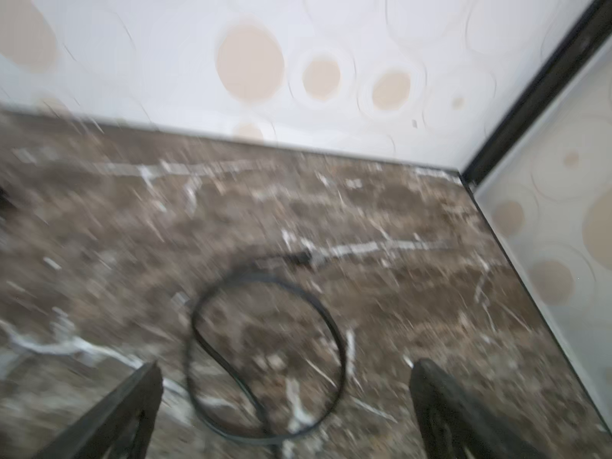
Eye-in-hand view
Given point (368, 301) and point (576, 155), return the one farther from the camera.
Point (576, 155).
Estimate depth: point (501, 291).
About 12.9 in.
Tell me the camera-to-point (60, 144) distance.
About 13.4 in.
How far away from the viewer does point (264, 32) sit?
About 13.9 in.
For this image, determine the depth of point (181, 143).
About 15.4 in.
